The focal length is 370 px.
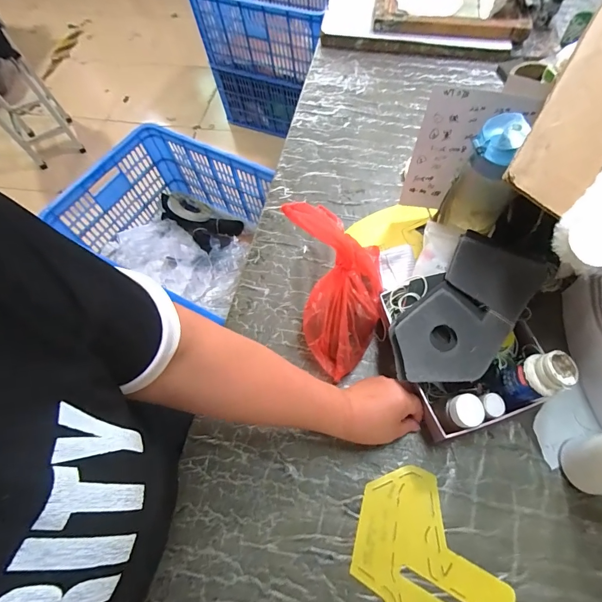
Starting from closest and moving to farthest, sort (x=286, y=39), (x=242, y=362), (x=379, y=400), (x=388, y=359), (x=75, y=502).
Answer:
(x=75, y=502) → (x=242, y=362) → (x=379, y=400) → (x=388, y=359) → (x=286, y=39)

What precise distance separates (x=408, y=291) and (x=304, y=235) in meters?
0.226

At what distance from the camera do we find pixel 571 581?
40.3cm

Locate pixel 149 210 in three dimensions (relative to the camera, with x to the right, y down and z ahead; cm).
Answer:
(-46.6, -28.9, 119.4)

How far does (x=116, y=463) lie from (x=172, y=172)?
43.21 inches

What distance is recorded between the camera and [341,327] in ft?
1.635

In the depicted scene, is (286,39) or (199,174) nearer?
(199,174)

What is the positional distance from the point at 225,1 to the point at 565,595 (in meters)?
1.804

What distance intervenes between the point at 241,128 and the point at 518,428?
5.976ft

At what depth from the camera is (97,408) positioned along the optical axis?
0.255 meters

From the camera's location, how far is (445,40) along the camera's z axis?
2.622ft

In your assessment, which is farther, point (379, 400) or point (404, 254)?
point (404, 254)

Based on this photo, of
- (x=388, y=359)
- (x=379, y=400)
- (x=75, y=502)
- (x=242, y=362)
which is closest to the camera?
(x=75, y=502)

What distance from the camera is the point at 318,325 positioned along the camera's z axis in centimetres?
49.9

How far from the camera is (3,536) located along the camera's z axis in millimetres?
198

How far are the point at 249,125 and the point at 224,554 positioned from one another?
1.824 metres

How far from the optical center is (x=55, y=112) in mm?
1736

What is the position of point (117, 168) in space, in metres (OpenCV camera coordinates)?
(-0.484, -0.360, 1.028)

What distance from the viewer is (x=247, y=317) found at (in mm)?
578

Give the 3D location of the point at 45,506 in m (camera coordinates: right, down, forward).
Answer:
(-0.129, 0.104, 0.209)

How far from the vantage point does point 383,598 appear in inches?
16.38

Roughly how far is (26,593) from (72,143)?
203.8cm

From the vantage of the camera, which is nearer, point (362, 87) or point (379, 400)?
point (379, 400)
